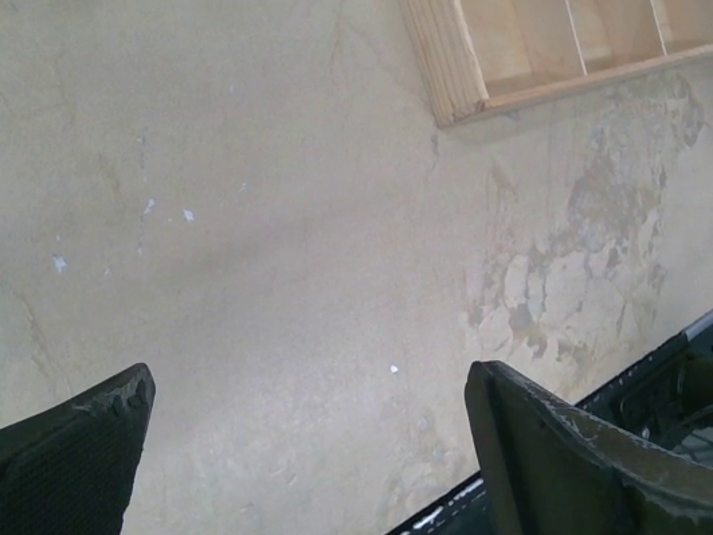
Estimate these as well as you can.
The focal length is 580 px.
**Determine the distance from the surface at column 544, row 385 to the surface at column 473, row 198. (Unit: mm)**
159mm

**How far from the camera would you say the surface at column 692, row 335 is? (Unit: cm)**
55.5cm

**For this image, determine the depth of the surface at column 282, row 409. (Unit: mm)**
342mm

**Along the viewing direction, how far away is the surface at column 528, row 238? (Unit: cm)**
45.9cm

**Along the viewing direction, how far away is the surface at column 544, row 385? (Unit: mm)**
456mm

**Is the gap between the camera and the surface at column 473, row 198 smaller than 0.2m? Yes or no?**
no

